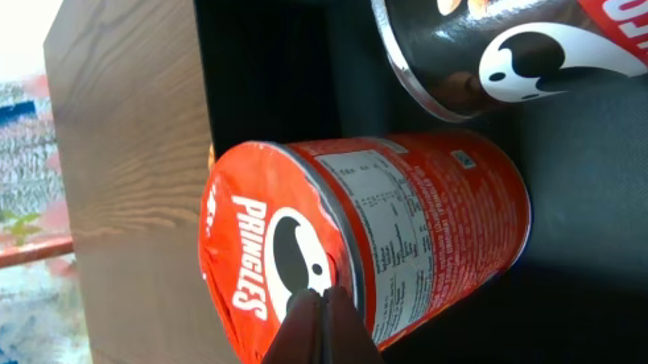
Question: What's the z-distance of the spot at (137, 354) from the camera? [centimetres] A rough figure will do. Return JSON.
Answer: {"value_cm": 54}

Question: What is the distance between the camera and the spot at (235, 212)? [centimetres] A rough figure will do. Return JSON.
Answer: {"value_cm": 13}

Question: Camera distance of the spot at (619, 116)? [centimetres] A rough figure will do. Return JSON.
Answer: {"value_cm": 14}

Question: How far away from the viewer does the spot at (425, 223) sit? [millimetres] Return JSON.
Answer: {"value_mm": 116}

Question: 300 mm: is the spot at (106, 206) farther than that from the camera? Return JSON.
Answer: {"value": true}

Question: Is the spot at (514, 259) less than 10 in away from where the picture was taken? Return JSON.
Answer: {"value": true}

